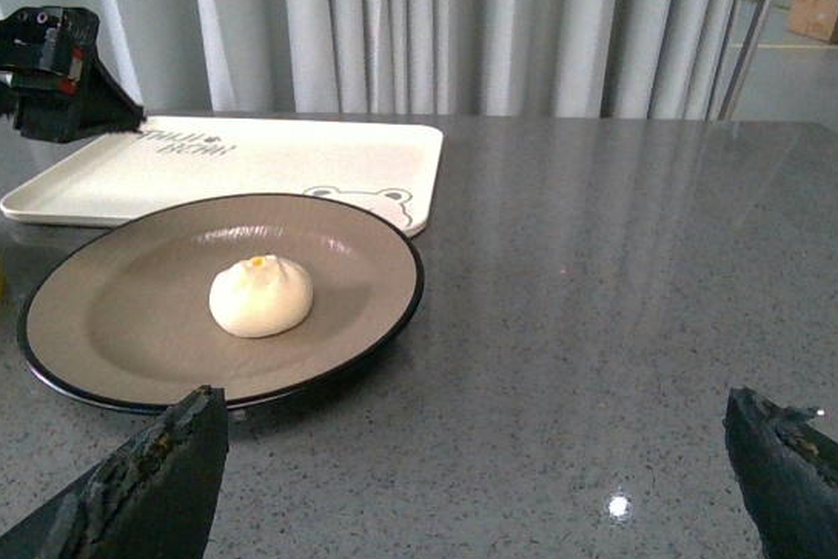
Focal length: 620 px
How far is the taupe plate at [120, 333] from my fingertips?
roughly 29.9 cm
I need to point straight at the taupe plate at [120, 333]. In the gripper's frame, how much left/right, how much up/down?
17.3 cm to the left; 13.4 cm down
